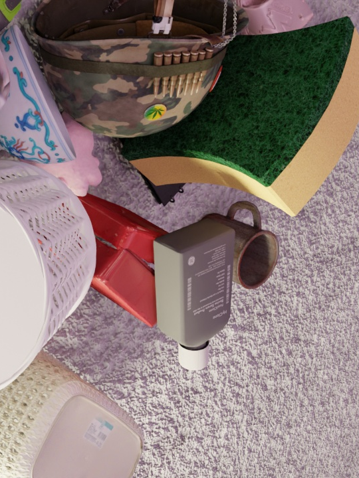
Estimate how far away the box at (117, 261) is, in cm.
73.2
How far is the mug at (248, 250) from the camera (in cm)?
90.9
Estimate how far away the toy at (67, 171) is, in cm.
70.7
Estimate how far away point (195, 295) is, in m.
0.675
